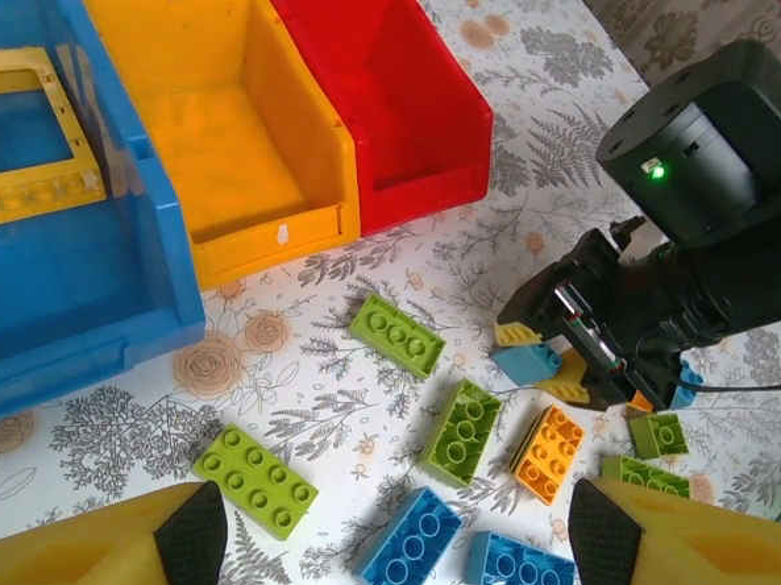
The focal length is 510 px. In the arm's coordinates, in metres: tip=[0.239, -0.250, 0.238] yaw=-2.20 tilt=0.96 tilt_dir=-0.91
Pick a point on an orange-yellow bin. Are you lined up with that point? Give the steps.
Orange-yellow bin: pixel (253, 144)
Going straight down, the gripper lands at: (251, 550)
Gap right in the picture ≈ -0.029 m
Gap up in the picture ≈ 0.276 m
Picture right, in the arm's axes = (cos(yaw), sin(yaw)) = (cos(-2.20), sin(-2.20)) = (-0.589, -0.808)
Picture up, in the arm's axes = (-sin(yaw), cos(yaw)) = (0.808, -0.589)
Move = gap right * picture right + gap up * picture up = -0.029 * (-0.589, -0.808) + 0.276 * (0.808, -0.589) = (0.240, -0.139) m
Target = tip + move = (0.239, -0.250) + (0.240, -0.139) = (0.479, -0.389) m
Distance to move = sqrt(0.240^2 + (-0.139)^2) = 0.277 m
Lined up (within 0.02 m)? 0.277 >= 0.02, so no
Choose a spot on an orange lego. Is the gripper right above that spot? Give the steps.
Orange lego: pixel (543, 460)
Going straight down, the gripper lands at: (251, 550)
Gap right in the picture ≈ 0.182 m
Gap up in the picture ≈ 0.054 m
Picture right, in the arm's axes = (cos(yaw), sin(yaw)) = (cos(-2.20), sin(-2.20)) = (-0.589, -0.808)
Picture up, in the arm's axes = (-sin(yaw), cos(yaw)) = (0.808, -0.589)
Move = gap right * picture right + gap up * picture up = 0.182 * (-0.589, -0.808) + 0.054 * (0.808, -0.589) = (-0.064, -0.179) m
Target = tip + move = (0.239, -0.250) + (-0.064, -0.179) = (0.175, -0.429) m
Distance to move = sqrt((-0.064)^2 + (-0.179)^2) = 0.190 m
Lined up (within 0.02 m)? 0.190 >= 0.02, so no
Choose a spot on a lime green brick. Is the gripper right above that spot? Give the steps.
Lime green brick: pixel (455, 448)
Going straight down, the gripper lands at: (251, 550)
Gap right in the picture ≈ 0.120 m
Gap up in the picture ≈ 0.059 m
Picture right, in the arm's axes = (cos(yaw), sin(yaw)) = (cos(-2.20), sin(-2.20)) = (-0.589, -0.808)
Picture up, in the arm's axes = (-sin(yaw), cos(yaw)) = (0.808, -0.589)
Move = gap right * picture right + gap up * picture up = 0.120 * (-0.589, -0.808) + 0.059 * (0.808, -0.589) = (-0.023, -0.132) m
Target = tip + move = (0.239, -0.250) + (-0.023, -0.132) = (0.216, -0.382) m
Distance to move = sqrt((-0.023)^2 + (-0.132)^2) = 0.134 m
Lined up (within 0.02 m)? 0.134 >= 0.02, so no
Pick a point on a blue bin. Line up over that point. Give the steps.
Blue bin: pixel (83, 293)
Going straight down, the gripper lands at: (251, 550)
Gap right in the picture ≈ -0.112 m
Gap up in the picture ≈ 0.137 m
Picture right, in the arm's axes = (cos(yaw), sin(yaw)) = (cos(-2.20), sin(-2.20)) = (-0.589, -0.808)
Picture up, in the arm's axes = (-sin(yaw), cos(yaw)) = (0.808, -0.589)
Move = gap right * picture right + gap up * picture up = -0.112 * (-0.589, -0.808) + 0.137 * (0.808, -0.589) = (0.177, 0.010) m
Target = tip + move = (0.239, -0.250) + (0.177, 0.010) = (0.416, -0.240) m
Distance to move = sqrt(0.177^2 + 0.010^2) = 0.177 m
Lined up before the move (within 0.02 m)? 0.177 >= 0.02, so no
